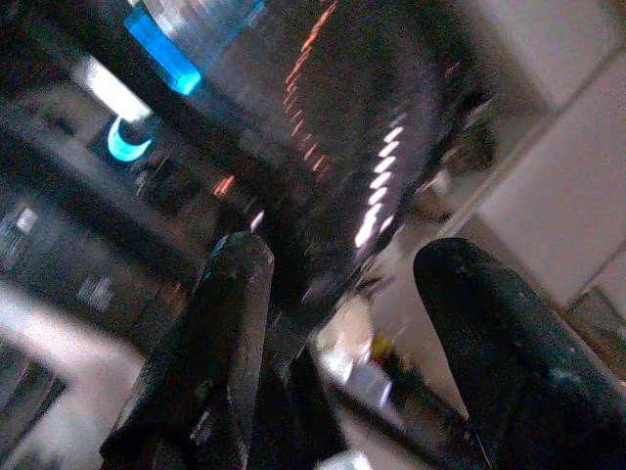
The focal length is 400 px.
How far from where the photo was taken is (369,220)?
0.302 m

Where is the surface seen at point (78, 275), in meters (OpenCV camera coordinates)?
(-0.173, 0.034, 0.290)

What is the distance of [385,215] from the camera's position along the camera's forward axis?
30.7 cm

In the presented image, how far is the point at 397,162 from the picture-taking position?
0.312 metres

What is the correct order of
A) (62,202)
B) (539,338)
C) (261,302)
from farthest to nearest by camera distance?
(62,202) > (261,302) > (539,338)

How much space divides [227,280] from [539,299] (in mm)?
58

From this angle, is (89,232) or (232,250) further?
(89,232)

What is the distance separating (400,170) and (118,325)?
0.248 meters

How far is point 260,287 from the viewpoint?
0.085m

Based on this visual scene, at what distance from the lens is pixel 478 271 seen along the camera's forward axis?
0.255ft

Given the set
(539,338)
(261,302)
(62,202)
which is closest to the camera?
(539,338)

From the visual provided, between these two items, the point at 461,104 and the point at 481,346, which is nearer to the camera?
the point at 481,346

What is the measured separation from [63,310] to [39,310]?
15 mm

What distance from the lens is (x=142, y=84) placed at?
0.247 metres

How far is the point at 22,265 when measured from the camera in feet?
0.917

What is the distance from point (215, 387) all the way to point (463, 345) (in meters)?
0.047

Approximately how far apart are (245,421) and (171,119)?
23.6cm

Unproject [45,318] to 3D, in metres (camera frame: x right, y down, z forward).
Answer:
(-0.195, 0.065, 0.287)

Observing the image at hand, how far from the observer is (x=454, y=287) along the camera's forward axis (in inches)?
3.18

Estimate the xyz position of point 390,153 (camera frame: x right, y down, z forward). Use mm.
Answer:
(60, -59, 310)

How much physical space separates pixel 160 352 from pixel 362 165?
0.256 metres

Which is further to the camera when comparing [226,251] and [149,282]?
[149,282]

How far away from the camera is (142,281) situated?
30.2 centimetres
